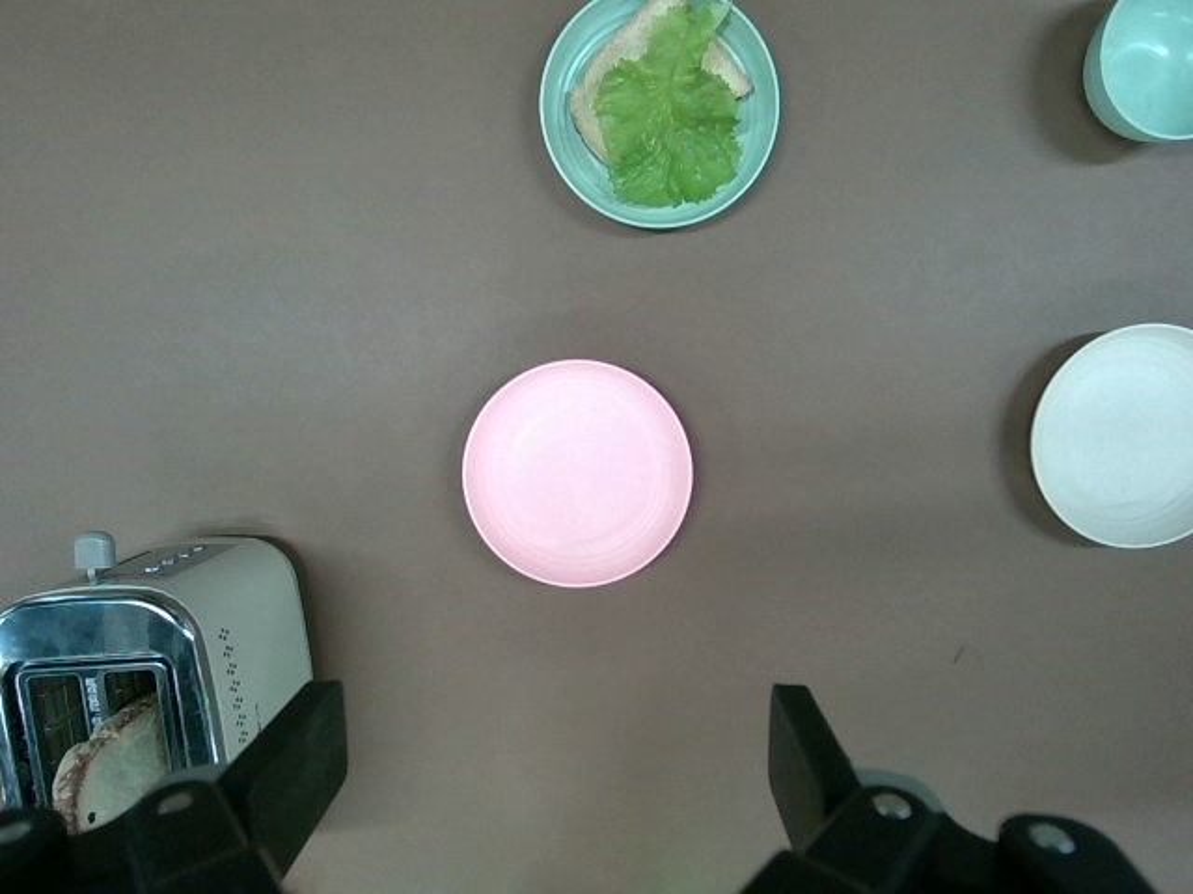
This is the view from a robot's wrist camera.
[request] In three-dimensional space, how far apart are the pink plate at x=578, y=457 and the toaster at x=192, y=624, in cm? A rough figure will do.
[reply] Approximately 32 cm.
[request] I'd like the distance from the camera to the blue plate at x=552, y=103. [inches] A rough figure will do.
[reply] Somewhere near 24 in.
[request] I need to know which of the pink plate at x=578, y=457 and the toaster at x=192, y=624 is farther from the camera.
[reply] The pink plate is the more distant one.
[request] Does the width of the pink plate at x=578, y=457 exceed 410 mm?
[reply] no
